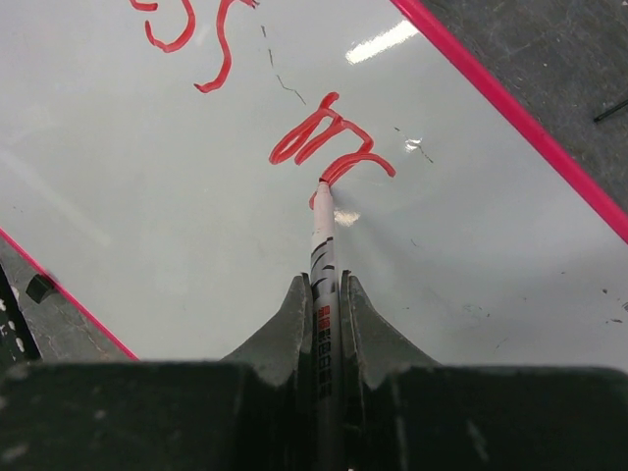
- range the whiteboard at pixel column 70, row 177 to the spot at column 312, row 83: 6.5 in.
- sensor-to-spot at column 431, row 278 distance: 7.1 in.
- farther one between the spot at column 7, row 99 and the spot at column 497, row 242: The spot at column 7, row 99.
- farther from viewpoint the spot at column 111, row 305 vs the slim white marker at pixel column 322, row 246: The spot at column 111, row 305.
